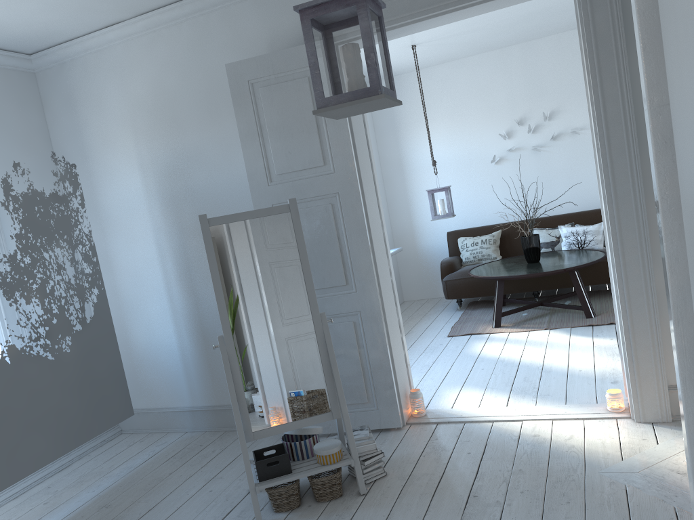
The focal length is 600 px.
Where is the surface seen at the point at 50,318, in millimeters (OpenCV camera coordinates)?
(-1753, 281, 3552)

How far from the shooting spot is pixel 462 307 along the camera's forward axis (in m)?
6.82

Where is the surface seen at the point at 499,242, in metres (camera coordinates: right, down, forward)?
(1.74, -0.33, 6.88)

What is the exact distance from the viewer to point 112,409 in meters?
3.91

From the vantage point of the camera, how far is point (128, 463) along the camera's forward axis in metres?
3.94

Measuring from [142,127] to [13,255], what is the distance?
4.01ft

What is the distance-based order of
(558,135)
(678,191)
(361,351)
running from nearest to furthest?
(678,191) < (361,351) < (558,135)

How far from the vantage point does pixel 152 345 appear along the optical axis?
437 centimetres

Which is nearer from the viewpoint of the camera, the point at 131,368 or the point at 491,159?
the point at 131,368

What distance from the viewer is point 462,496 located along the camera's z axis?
278cm

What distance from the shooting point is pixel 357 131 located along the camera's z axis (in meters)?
3.59

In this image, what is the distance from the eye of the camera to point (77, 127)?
4.26 meters

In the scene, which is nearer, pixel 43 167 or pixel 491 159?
pixel 43 167

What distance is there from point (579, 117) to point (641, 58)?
675cm

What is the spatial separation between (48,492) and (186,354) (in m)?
1.18

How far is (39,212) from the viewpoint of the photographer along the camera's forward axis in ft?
11.7

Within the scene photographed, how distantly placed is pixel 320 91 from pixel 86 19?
265 cm

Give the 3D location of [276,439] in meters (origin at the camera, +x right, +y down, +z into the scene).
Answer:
(-0.45, 1.09, 3.89)

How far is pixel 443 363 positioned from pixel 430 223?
2987 millimetres

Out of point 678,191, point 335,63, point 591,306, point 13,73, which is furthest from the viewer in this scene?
point 591,306

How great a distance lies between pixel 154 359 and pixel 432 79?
4748 millimetres

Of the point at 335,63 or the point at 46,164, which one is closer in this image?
the point at 335,63

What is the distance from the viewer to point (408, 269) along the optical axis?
7733mm
